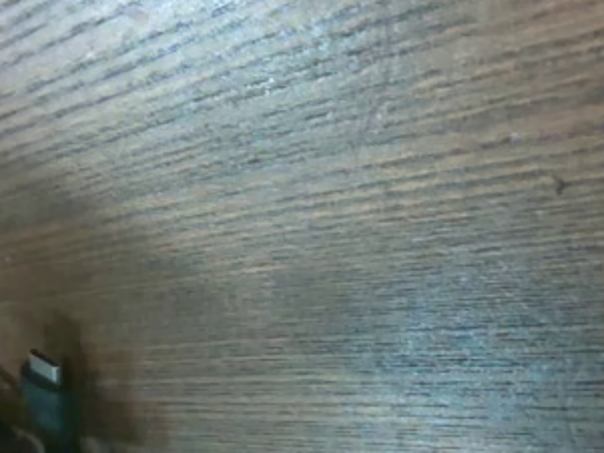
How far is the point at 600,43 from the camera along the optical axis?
0.236 feet

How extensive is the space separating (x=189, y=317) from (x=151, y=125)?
3.9 cm

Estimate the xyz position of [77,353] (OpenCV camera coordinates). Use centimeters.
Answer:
(-5.2, 2.9, 15.1)

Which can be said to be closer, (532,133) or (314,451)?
(532,133)

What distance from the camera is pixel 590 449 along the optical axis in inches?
3.83

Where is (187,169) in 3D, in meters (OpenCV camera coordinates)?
(-0.019, -0.009, 0.109)

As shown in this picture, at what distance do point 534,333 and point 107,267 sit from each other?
0.083 metres

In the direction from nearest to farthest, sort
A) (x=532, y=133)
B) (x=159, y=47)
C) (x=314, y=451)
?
(x=532, y=133), (x=159, y=47), (x=314, y=451)

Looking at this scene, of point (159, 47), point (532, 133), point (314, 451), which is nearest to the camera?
point (532, 133)

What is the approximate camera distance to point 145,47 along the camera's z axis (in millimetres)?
102

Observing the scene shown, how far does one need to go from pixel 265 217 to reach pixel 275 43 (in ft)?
0.094

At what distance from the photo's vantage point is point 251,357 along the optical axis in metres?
0.124

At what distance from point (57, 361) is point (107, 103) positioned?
0.074 meters

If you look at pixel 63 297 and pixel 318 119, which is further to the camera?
pixel 63 297

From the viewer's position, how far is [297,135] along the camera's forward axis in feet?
0.316

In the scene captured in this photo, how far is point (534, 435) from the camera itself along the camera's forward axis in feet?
0.332

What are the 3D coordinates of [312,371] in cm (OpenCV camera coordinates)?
(0.2, 2.6, 11.8)

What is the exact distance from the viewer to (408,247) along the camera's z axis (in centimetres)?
9.6

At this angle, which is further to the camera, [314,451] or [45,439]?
[45,439]

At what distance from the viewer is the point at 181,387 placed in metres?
0.139

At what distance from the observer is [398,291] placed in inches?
3.97

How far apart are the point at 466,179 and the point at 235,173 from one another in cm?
3.7

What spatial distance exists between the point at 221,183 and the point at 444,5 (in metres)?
0.046
